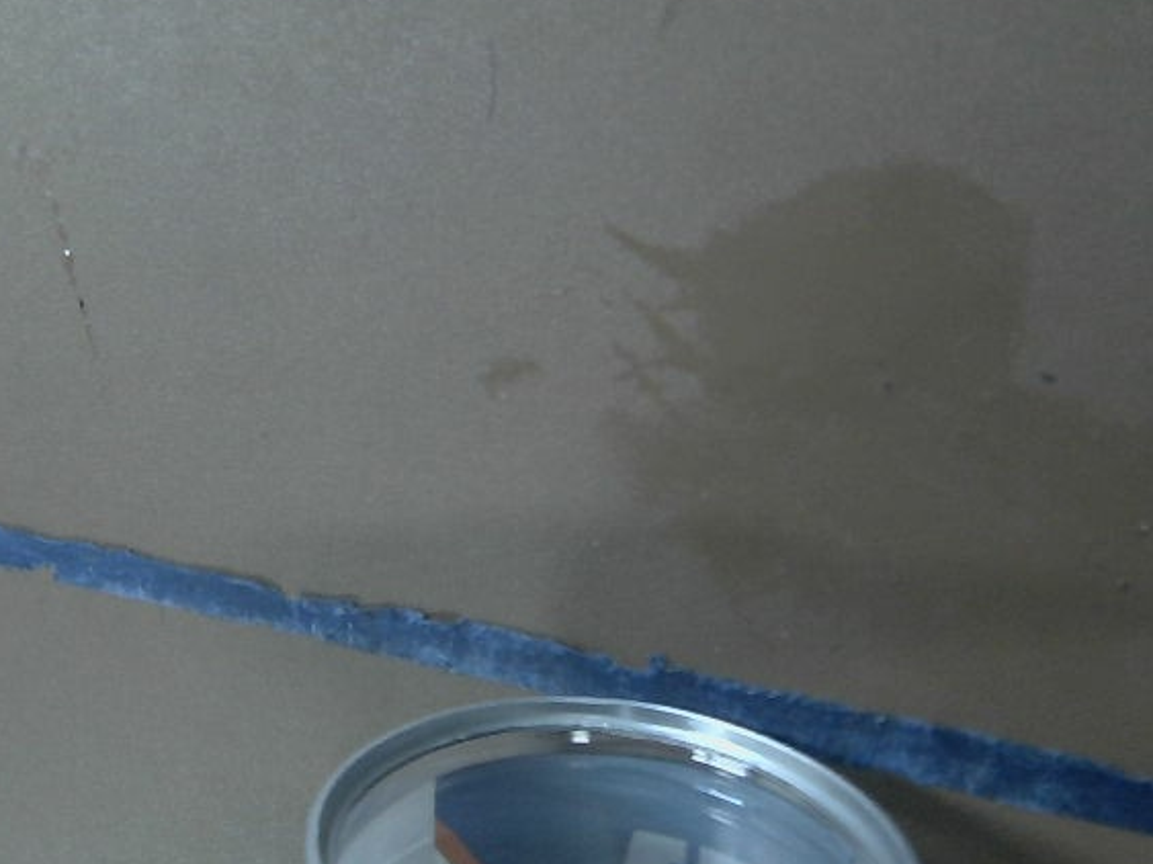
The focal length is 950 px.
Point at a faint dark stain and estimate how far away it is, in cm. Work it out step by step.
Pixel: (859, 457)
Edge pixels: (882, 169), (886, 629)
Size in pixels = √((886 - 882)² + (629 - 169)²) = 460 px
Real size ≈ 6.6 cm
Depth = focal length × real size / size in pixels = 950 × 6.6 / 460 = 13.6 cm
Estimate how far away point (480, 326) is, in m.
0.155
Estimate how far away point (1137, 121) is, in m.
0.120
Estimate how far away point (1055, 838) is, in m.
0.140
